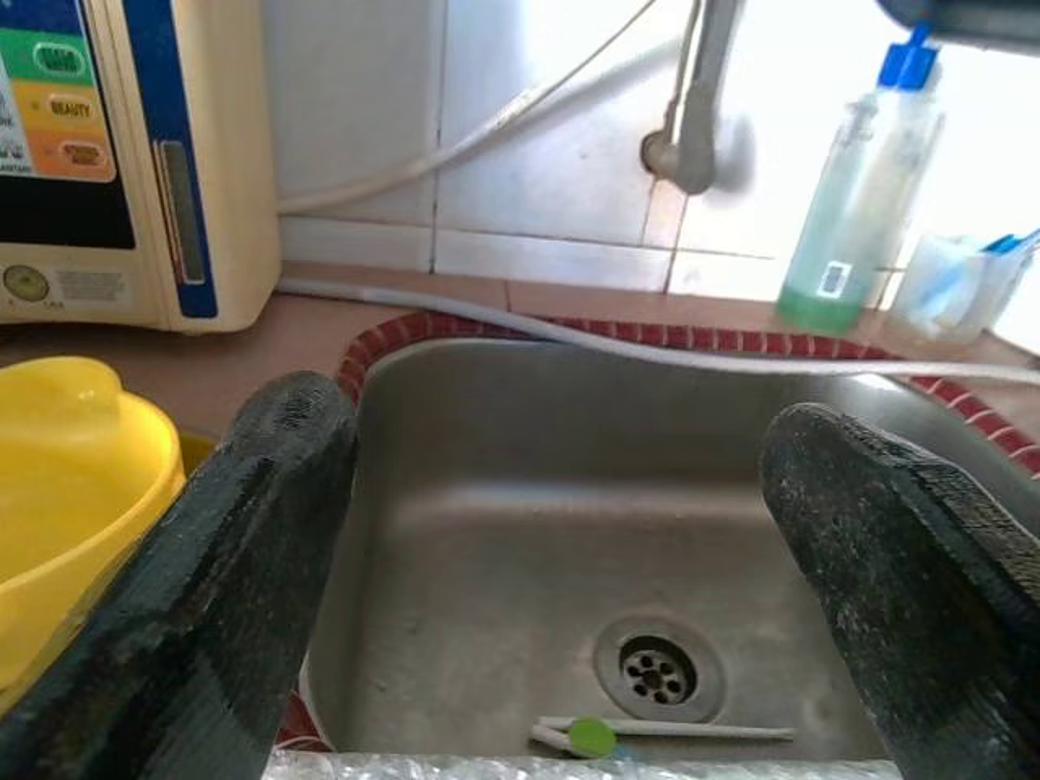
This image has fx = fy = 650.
object width the drain at 658,670 - 85 mm
the drain at 658,670 distance from viewpoint - 432 mm
